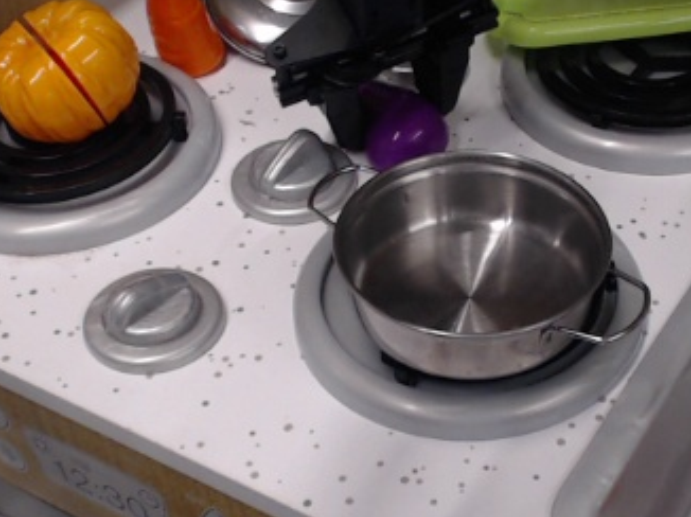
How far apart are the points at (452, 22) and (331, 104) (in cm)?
6.2
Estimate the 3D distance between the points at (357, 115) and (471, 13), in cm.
6.6
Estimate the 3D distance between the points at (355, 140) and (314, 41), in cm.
5.8
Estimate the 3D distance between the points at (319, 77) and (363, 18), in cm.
3.5
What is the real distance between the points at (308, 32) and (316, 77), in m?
0.019
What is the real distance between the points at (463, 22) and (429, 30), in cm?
1.5
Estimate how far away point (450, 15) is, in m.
0.541
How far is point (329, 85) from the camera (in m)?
0.527
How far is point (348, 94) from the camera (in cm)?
53.3
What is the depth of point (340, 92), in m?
0.529
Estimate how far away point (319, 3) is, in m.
0.529
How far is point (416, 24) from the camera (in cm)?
52.3
